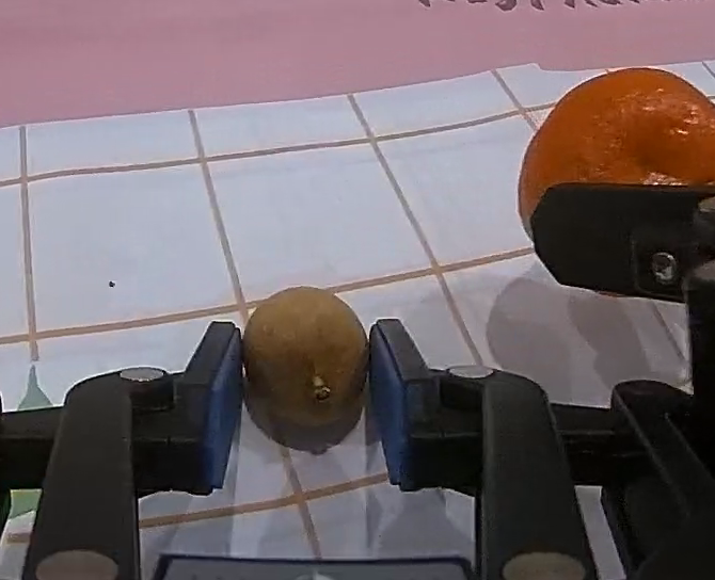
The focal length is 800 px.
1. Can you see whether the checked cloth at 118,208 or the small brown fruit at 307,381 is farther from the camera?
The checked cloth
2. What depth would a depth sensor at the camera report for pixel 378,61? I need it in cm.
Approximately 24.9 cm
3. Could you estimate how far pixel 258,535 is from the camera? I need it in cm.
Approximately 15.2 cm
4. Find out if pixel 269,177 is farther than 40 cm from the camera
No
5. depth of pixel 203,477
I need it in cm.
Approximately 10.3 cm
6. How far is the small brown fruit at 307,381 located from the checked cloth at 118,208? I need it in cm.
Approximately 8.1 cm
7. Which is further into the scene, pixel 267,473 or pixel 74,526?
Pixel 267,473
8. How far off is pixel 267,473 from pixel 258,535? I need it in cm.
Approximately 1.4 cm
